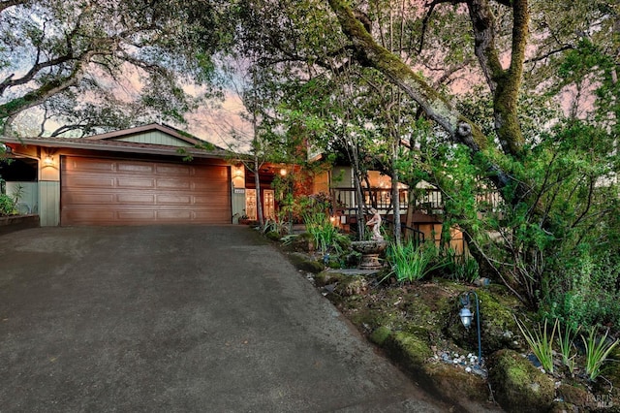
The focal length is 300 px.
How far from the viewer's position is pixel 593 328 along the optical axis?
2338 mm

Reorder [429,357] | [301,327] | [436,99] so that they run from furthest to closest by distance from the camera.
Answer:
1. [436,99]
2. [301,327]
3. [429,357]

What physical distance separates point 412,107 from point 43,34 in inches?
433

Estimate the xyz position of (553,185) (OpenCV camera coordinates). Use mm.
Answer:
(2167, -185, 2670)

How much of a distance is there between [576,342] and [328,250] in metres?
4.26

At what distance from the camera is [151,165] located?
9.98 metres

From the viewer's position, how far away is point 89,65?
1059cm

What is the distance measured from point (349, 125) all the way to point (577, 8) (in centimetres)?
659

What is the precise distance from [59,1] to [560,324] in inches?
484

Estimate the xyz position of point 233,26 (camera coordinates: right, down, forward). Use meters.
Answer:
(-1.98, -4.67, 7.81)

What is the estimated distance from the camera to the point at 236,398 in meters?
2.35

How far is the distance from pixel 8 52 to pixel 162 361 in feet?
37.1

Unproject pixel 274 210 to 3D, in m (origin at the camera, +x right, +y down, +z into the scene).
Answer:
(-1.39, 0.17, 11.81)

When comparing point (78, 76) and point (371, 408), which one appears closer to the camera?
point (371, 408)

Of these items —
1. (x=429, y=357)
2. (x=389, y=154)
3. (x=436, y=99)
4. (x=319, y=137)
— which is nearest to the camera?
(x=429, y=357)

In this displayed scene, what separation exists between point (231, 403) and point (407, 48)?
27.0ft

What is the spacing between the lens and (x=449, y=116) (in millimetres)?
4023

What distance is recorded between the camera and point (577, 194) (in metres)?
2.72

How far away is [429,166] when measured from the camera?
3.34 m

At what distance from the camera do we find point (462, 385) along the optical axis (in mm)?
2416

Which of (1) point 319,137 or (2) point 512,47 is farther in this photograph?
(1) point 319,137

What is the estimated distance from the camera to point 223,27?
310 inches

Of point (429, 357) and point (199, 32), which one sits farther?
point (199, 32)
